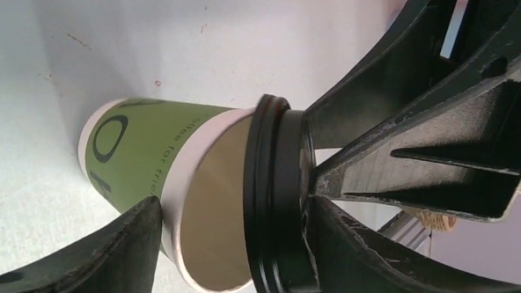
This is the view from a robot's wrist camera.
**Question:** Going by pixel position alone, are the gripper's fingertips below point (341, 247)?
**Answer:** No

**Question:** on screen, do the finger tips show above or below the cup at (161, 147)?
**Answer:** Below

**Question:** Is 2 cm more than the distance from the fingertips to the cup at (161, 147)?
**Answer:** No

